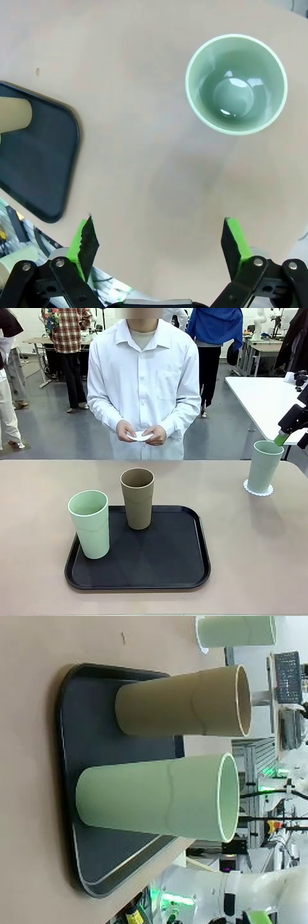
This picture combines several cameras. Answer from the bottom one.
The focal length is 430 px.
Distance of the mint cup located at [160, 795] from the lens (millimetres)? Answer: 402 mm
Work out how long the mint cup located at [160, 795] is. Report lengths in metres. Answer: 0.174 m
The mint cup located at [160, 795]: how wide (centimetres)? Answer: 7.2 cm
